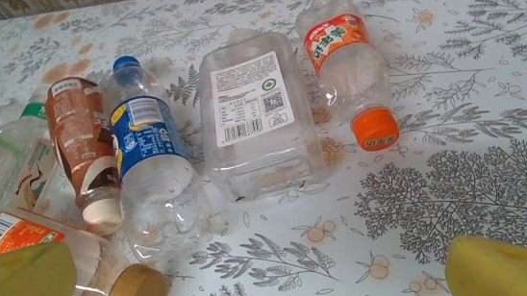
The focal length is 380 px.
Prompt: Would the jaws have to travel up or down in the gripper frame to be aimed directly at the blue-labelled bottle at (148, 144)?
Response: down

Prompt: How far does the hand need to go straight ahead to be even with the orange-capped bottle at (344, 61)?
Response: 203 millimetres

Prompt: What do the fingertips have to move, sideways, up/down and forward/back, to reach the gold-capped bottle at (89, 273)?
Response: left 119 millimetres, down 144 millimetres, forward 124 millimetres

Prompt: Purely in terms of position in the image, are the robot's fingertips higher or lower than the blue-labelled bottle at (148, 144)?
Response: lower

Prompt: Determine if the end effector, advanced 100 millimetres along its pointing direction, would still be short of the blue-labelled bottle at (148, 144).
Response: yes

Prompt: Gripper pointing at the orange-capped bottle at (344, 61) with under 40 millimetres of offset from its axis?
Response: no

